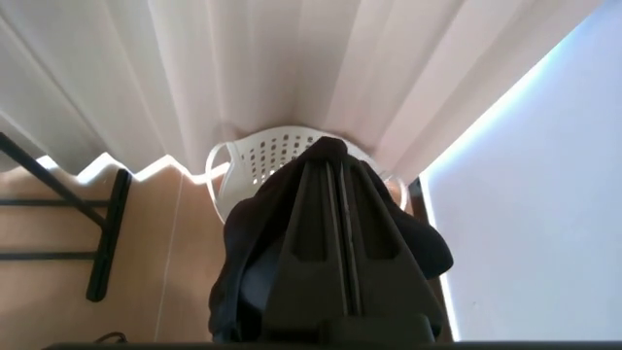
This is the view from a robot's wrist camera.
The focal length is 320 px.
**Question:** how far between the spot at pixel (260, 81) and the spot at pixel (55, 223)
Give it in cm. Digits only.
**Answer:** 80.8

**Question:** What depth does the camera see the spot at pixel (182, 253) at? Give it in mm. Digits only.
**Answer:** 983

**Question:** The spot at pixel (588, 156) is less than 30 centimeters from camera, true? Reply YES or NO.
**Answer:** NO

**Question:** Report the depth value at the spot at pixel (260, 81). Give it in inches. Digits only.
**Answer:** 27.8

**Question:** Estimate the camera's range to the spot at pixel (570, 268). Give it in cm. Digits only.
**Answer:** 58.0

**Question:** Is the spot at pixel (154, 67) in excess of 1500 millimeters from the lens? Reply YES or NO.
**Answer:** NO

